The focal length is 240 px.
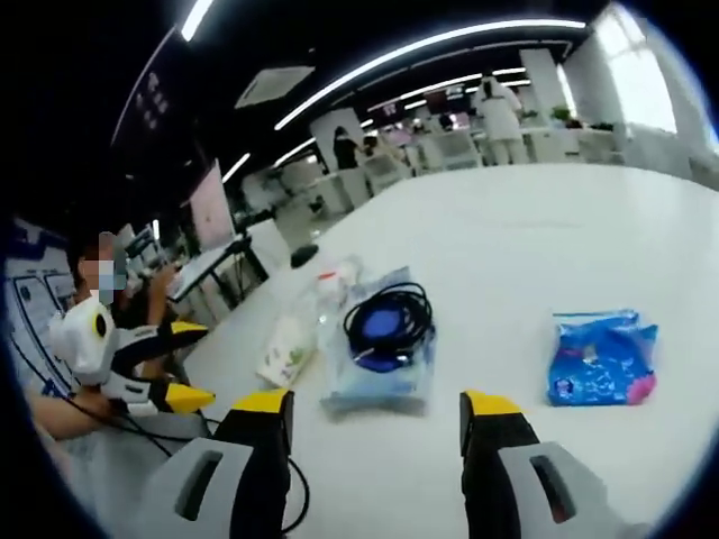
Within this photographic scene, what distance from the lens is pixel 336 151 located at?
9.844 ft

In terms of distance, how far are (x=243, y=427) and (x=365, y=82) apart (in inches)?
211.68

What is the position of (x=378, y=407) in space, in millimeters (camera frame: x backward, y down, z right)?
(-216, 127, 6)

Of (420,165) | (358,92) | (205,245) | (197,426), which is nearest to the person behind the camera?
(197,426)

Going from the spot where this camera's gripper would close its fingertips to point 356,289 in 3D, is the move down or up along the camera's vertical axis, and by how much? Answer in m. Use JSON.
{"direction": "up", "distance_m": 0.043}

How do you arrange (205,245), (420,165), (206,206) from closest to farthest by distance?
(206,206), (205,245), (420,165)

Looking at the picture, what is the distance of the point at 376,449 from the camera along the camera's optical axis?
0.18 meters

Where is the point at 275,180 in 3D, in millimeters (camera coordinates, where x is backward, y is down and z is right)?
(-4434, -2150, -2039)

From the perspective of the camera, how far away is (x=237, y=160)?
391.3cm

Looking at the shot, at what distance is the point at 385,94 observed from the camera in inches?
147.40

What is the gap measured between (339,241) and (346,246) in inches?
2.47

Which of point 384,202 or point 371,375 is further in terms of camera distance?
point 384,202

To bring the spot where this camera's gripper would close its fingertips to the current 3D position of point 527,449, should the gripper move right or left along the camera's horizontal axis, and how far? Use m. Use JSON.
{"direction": "right", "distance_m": 0.041}

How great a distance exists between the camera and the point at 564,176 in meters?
0.52

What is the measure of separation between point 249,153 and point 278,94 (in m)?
1.92

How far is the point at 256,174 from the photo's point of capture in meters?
4.21

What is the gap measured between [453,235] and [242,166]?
5.10 meters

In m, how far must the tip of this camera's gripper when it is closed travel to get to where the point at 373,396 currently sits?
0.09

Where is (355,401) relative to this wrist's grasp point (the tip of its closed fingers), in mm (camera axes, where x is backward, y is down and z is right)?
(-81, 60, -27)

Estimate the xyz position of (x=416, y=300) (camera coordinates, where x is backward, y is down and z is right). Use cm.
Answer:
(-30.7, 2.5, 5.8)

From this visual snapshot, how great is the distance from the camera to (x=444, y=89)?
226.5 cm

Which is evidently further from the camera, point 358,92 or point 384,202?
point 358,92

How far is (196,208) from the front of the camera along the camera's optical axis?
0.66 metres

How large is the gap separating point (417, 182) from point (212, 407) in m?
1.07

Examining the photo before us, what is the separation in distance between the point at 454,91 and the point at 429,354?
338.3 cm

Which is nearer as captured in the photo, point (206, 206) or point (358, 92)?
point (206, 206)

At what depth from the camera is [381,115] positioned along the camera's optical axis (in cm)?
289.7
